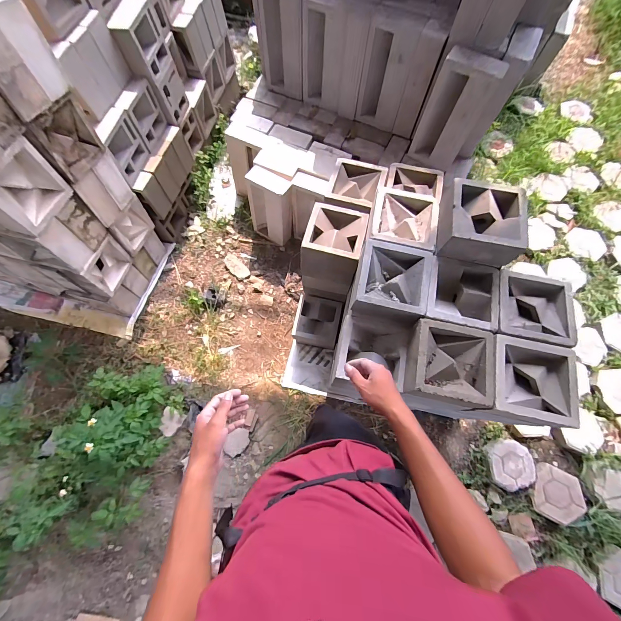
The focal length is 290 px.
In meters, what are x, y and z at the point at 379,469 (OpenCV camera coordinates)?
(0.105, 0.244, 0.440)

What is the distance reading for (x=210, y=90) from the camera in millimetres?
1645

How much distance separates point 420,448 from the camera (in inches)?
17.40

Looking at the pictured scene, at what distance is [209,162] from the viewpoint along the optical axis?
5.498ft

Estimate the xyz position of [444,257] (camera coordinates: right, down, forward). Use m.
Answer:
(0.391, -0.154, 0.838)

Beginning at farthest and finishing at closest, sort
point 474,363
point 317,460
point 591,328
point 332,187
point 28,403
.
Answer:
point 591,328, point 28,403, point 332,187, point 474,363, point 317,460

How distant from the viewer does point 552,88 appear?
1.880 metres

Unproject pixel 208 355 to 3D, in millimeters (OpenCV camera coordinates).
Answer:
(-507, 226, 1428)

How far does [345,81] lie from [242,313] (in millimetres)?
1190

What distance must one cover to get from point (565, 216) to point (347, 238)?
55.93 inches

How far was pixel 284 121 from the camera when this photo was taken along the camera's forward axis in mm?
1429

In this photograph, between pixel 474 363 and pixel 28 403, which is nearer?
pixel 474 363

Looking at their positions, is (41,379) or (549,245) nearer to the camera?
(41,379)

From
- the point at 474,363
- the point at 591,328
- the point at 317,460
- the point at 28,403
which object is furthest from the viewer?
the point at 591,328

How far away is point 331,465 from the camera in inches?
18.06

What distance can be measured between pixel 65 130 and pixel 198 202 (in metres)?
0.730

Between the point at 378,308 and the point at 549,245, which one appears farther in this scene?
the point at 549,245

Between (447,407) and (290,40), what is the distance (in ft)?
5.829

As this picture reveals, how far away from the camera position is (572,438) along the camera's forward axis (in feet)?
4.186

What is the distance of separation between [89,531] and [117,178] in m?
1.425

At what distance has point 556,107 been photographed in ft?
5.923

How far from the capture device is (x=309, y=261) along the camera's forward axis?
1.062 m

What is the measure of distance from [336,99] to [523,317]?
1268 millimetres
